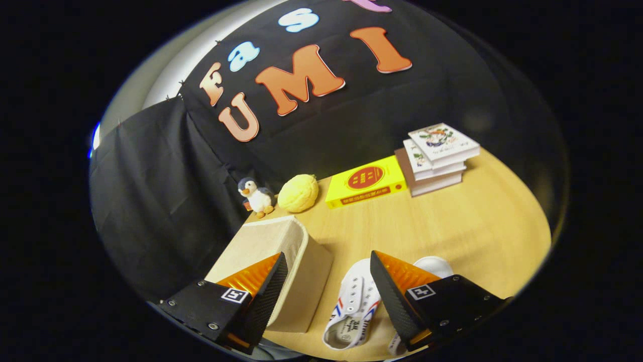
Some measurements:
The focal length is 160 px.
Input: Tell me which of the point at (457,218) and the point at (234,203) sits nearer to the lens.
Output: The point at (457,218)
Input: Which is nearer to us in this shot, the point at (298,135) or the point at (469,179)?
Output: The point at (469,179)
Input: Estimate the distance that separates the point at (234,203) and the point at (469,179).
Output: About 53 inches
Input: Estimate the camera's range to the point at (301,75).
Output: About 22 inches
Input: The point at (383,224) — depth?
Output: About 15 inches
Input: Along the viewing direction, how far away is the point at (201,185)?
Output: About 38 inches
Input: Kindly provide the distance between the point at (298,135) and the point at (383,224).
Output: About 25 inches
